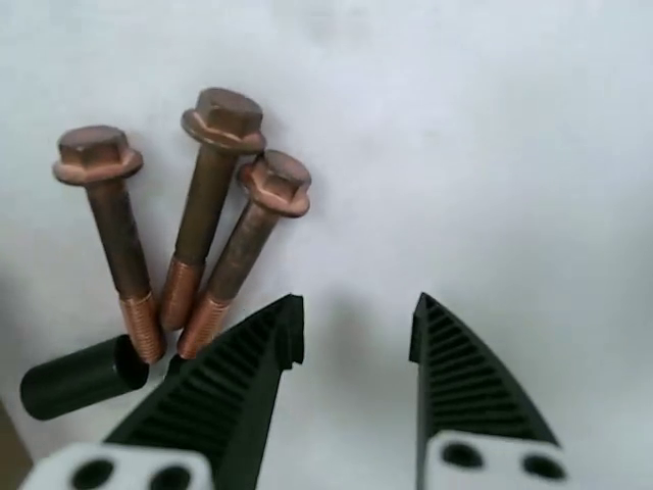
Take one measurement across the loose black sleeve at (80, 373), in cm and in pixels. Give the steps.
True size ≈ 1.7 cm
Opposite edges: (73, 353), (92, 404)
Apparent size = √((92 - 73)² + (404 - 353)²) = 54 px
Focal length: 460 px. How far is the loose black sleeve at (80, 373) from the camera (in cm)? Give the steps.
Distance from the camera = focal length × true size / apparent size = 460 × 1.7 / 54 = 14.5 cm
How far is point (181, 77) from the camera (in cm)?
12.0
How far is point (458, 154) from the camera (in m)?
0.13
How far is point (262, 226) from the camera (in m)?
0.13
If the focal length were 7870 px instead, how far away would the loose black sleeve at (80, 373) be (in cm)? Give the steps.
Distance from the camera = focal length × true size / apparent size = 7870 × 1.7 / 54 = 247.8 cm
